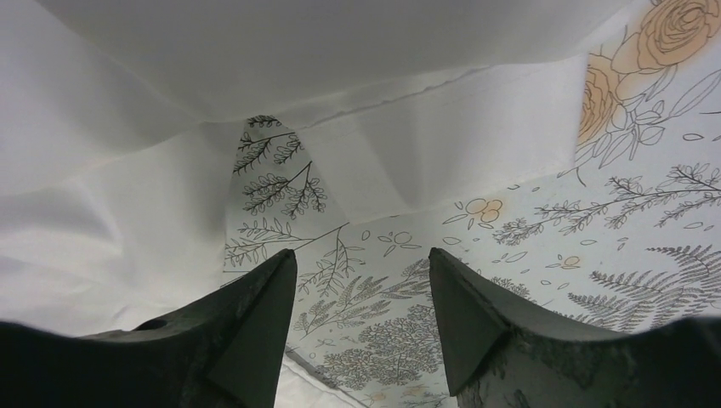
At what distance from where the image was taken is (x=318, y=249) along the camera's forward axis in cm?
17.6

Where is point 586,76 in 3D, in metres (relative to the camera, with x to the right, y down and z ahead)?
(0.078, -0.047, 0.128)

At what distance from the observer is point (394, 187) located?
155mm

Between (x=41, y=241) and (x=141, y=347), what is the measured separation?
0.536 ft

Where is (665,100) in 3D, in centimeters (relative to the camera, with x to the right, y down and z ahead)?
(11.3, -4.0, 13.6)

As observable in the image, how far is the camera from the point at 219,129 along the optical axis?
133 millimetres

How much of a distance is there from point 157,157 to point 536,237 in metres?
0.171

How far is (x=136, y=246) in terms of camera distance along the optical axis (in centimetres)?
16.8

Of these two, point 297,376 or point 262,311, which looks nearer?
point 262,311

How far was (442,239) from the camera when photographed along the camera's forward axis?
0.176 metres

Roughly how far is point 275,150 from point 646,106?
0.463 ft

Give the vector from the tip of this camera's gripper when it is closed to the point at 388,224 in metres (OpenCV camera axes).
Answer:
(0.012, -0.011, 0.019)

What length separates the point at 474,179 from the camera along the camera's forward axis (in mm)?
155

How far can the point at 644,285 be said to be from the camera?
21.1 cm

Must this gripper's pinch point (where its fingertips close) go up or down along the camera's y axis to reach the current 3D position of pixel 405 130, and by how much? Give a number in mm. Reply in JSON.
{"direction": "up", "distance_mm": 47}

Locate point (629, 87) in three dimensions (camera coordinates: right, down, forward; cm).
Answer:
(9.6, -4.4, 13.2)

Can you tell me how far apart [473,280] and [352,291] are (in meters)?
0.104

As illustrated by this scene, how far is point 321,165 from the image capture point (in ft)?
0.478

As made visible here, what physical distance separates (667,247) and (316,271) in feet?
0.601

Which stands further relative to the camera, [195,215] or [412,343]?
[412,343]

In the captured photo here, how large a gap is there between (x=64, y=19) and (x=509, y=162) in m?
0.159

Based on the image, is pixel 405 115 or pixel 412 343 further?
pixel 412 343

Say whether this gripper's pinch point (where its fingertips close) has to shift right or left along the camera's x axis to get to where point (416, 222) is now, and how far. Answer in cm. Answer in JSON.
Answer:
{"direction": "right", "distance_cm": 2.5}

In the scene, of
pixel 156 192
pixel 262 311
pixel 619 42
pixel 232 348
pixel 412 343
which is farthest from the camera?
pixel 412 343

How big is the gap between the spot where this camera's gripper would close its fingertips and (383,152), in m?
0.041

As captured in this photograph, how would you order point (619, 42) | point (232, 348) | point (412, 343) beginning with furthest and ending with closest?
1. point (412, 343)
2. point (619, 42)
3. point (232, 348)

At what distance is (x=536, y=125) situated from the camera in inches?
5.49
